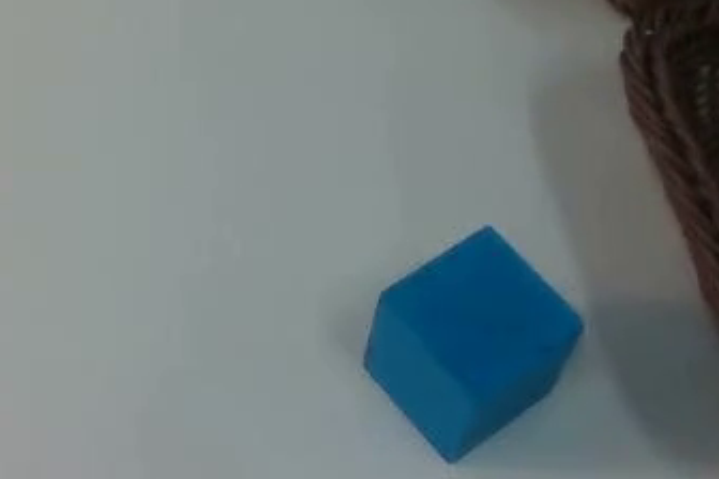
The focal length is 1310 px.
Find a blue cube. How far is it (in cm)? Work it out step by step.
Position in the image: (471, 341)
Opposite edges: (395, 405), (540, 276)
Apparent size = sqrt((540 - 395)^2 + (405 - 276)^2) = 194 px
Real size ≈ 6.7 cm
Distance = focal length * real size / apparent size = 1310 * 6.7 / 194 = 45.2 cm
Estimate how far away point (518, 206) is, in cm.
50.8
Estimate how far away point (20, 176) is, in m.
0.492
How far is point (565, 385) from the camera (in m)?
0.467
